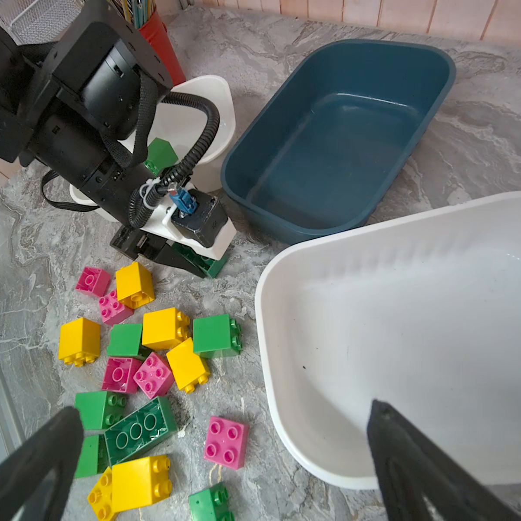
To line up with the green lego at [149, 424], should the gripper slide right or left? left
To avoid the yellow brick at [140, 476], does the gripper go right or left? right
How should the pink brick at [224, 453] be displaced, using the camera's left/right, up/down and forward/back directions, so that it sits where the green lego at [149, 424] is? left 7.1 cm, up 0.3 cm and forward 3.6 cm
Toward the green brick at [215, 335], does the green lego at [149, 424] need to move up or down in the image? up
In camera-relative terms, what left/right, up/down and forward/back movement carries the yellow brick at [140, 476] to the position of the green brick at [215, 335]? right 6.3 cm, up 10.4 cm and forward 3.3 cm
